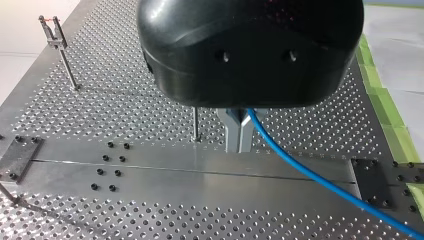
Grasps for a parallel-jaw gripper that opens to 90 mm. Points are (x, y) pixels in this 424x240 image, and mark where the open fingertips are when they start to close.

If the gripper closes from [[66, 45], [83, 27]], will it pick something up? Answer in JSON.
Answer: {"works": false, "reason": "misses"}

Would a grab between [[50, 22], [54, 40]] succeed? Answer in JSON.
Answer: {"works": true}

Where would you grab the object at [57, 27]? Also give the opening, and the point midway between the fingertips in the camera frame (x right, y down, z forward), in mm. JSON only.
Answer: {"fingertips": [[38, 27], [68, 32]], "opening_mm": 60, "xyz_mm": [-300, -180, 568]}

